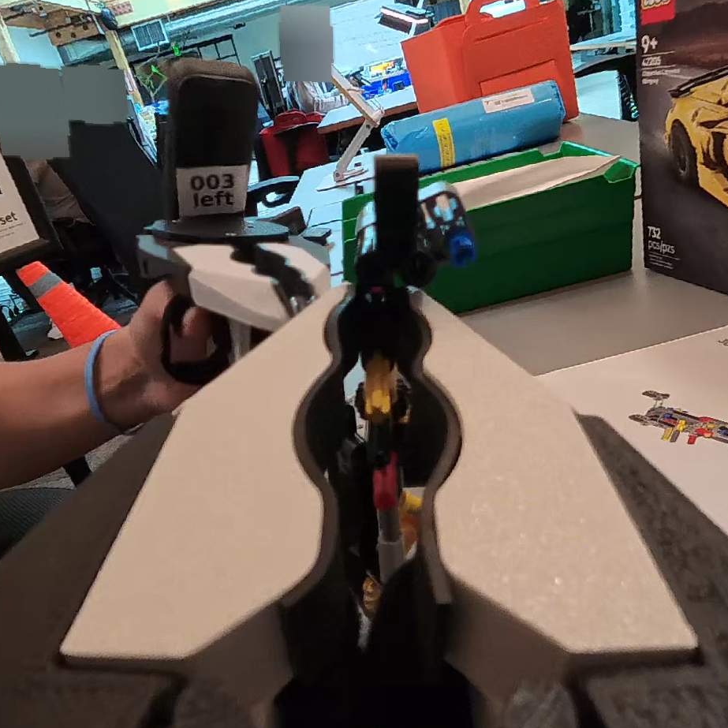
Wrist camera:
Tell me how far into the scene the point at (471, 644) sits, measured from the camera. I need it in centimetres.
7.0 centimetres
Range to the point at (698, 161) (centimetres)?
49.7 centimetres
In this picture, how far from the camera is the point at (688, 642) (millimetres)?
64 millimetres
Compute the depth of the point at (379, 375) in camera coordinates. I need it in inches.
5.2 inches
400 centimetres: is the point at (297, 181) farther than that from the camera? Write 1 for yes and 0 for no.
0
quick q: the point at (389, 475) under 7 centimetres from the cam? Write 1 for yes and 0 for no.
0
